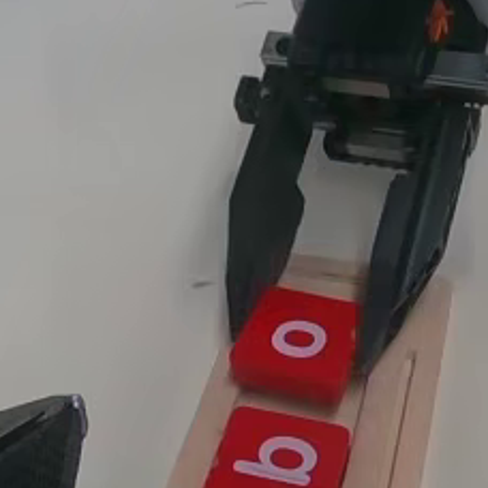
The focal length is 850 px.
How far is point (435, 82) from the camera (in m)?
0.21
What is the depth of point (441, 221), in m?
0.23
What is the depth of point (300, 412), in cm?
21.9
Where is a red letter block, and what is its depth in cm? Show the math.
Pixel: (277, 471)
Opposite edges: (217, 457), (340, 487)
Size in pixels = sqrt((340 - 217)^2 + (487 - 457)^2) = 127 px
Actual size: about 3.0 cm
Distance = focal length * actual size / size in pixels = 850 * 3.0 / 127 = 20.1 cm
